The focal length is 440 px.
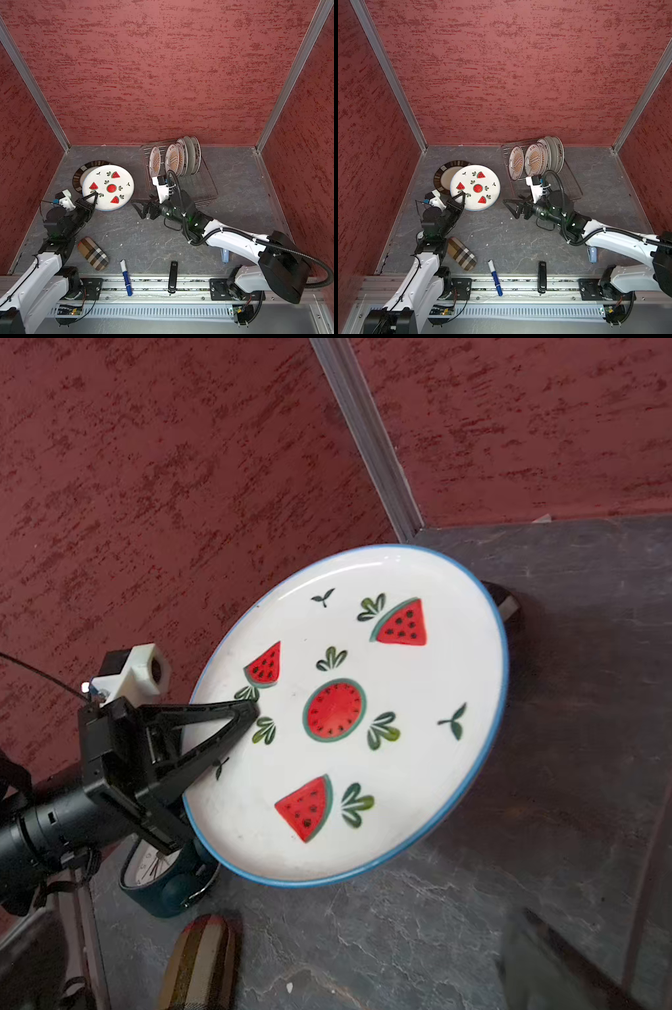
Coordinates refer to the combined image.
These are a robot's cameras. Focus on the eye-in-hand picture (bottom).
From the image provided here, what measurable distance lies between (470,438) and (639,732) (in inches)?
17.17

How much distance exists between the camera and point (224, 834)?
244 millimetres

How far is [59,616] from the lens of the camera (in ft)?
1.696

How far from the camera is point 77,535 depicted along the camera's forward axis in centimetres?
51.4

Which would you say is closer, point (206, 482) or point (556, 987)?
point (556, 987)

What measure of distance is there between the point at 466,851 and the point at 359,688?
6.62 inches

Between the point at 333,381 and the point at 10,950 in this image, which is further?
the point at 333,381

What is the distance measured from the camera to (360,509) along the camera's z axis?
761mm

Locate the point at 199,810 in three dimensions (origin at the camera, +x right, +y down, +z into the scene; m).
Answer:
(-0.084, 0.077, 0.257)

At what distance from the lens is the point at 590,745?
367 millimetres

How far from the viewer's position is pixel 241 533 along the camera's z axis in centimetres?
64.2

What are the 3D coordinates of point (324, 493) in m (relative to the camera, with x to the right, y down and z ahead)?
(-0.024, -0.266, 0.714)

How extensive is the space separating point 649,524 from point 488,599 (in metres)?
0.379

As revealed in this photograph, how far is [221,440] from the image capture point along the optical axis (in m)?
0.599

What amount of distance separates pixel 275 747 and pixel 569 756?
0.237m

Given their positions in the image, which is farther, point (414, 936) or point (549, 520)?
point (549, 520)

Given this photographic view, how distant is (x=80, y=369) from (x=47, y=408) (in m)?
0.058

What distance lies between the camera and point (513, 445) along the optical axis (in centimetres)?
59.7

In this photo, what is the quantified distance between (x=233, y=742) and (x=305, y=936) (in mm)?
182

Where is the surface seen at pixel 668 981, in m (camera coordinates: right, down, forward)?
(0.170, 0.151, 0.254)

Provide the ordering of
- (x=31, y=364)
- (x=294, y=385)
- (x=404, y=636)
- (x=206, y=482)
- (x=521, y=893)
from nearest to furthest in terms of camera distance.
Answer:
(x=404, y=636) → (x=521, y=893) → (x=31, y=364) → (x=206, y=482) → (x=294, y=385)

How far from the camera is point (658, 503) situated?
54.1 centimetres

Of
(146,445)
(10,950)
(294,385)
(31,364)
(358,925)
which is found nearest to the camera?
(10,950)
